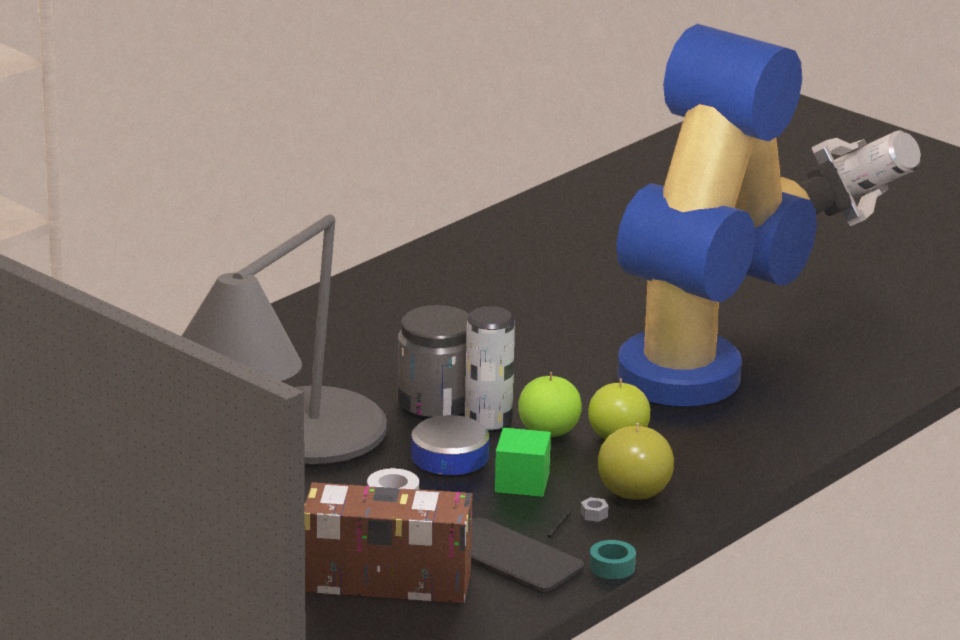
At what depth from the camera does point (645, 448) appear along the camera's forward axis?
11.013 ft

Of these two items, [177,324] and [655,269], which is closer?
[655,269]

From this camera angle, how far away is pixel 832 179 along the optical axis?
3833 millimetres

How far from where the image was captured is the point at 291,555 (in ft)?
9.158

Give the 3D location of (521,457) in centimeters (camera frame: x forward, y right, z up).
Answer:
(338.0, 4.4, -14.7)

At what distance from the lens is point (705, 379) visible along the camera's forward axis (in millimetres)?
3577

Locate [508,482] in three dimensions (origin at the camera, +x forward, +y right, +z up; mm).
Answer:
(3395, 31, -175)

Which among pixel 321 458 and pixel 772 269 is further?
pixel 772 269

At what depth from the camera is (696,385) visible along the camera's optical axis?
3574mm

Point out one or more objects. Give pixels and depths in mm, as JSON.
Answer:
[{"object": "can", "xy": [879, 162], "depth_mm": 3850}]

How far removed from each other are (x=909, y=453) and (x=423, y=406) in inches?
82.37

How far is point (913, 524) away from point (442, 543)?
2.214m

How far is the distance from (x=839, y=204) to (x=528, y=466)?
65.9cm

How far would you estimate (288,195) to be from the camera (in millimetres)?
6391

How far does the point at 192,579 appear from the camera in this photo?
289.7 centimetres

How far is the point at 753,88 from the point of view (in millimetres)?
3480

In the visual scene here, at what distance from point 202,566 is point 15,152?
12.438ft

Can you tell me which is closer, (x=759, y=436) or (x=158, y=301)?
(x=759, y=436)
